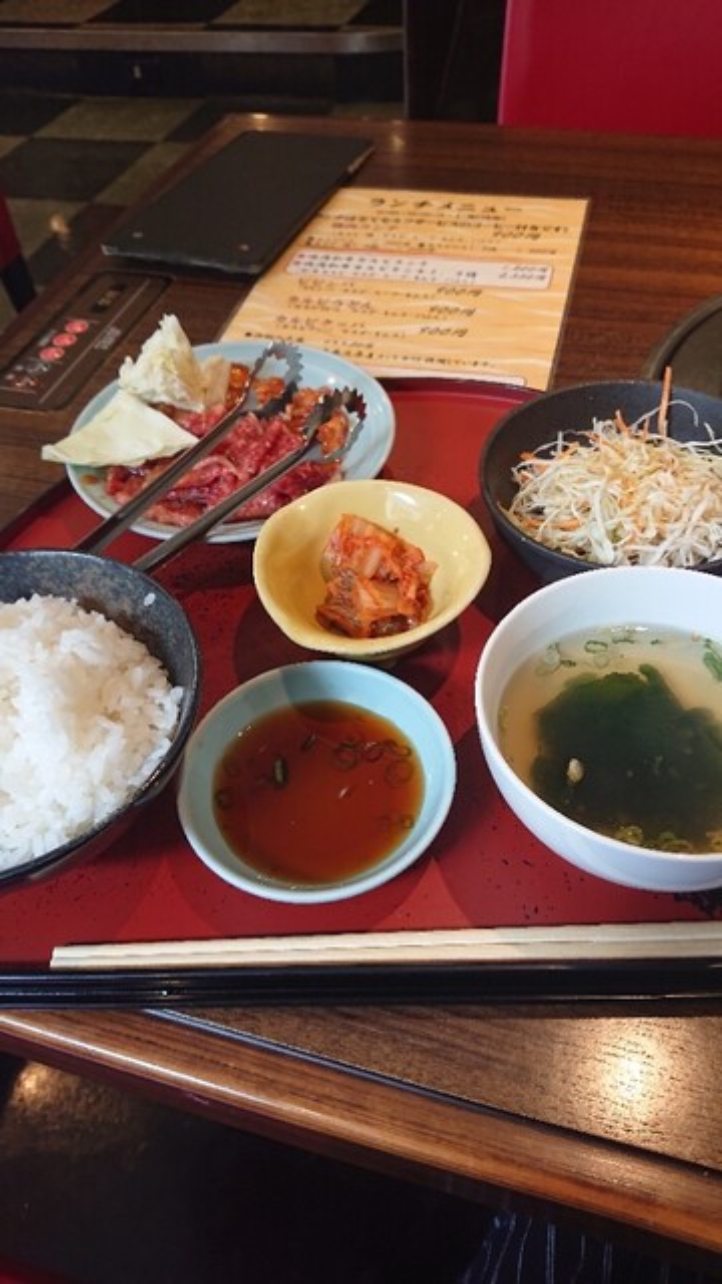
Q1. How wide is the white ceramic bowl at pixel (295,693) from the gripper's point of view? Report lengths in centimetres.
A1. 11.2 cm

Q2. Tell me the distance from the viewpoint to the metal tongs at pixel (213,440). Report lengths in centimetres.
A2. 72.0 cm

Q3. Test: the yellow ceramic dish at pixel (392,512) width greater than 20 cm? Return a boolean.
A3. false

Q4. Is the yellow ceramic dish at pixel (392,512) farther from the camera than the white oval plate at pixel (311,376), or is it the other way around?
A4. the white oval plate

